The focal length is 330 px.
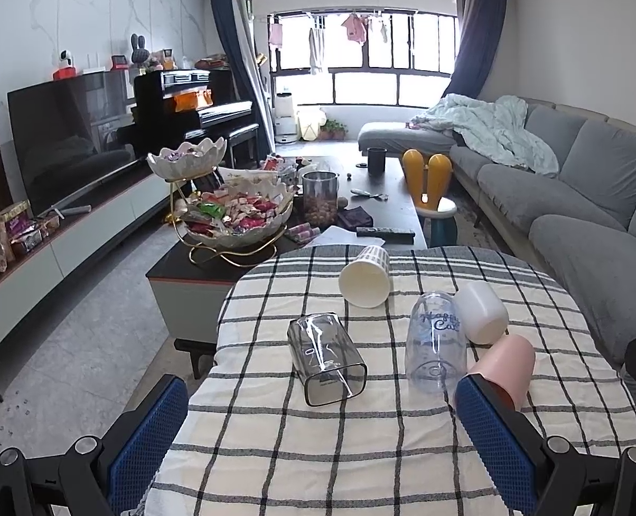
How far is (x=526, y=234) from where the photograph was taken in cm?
114.7

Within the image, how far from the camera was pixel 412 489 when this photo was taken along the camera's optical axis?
236 mm

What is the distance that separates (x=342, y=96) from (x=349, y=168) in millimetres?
3545

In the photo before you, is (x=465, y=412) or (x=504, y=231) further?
(x=504, y=231)

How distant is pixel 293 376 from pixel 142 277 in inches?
58.55

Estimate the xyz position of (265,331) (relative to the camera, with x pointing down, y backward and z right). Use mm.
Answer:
(102, -442, -73)

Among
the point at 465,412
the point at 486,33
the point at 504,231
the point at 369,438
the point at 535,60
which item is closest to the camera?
the point at 465,412

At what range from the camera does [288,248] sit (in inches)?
33.07

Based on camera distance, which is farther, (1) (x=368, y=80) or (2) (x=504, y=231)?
(1) (x=368, y=80)

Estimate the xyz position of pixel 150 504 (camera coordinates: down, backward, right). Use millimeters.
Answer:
(236, -216, -166)

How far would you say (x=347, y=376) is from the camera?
365 mm

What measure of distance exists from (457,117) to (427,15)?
101.08 inches

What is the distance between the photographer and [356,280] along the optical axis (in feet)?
1.533

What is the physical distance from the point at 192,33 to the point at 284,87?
196.4 centimetres

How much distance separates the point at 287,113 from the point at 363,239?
4.375 m

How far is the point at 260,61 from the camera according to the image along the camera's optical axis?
3.817 meters

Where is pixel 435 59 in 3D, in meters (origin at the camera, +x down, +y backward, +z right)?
(-2.904, -3.829, 1.661)

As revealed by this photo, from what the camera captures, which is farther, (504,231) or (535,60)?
(535,60)

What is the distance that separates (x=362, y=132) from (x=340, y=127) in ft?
7.155

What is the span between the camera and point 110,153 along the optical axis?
1.892 meters

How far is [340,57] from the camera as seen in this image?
407.3 centimetres

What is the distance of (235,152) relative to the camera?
2944 millimetres

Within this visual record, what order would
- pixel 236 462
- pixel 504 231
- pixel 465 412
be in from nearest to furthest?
pixel 465 412
pixel 236 462
pixel 504 231
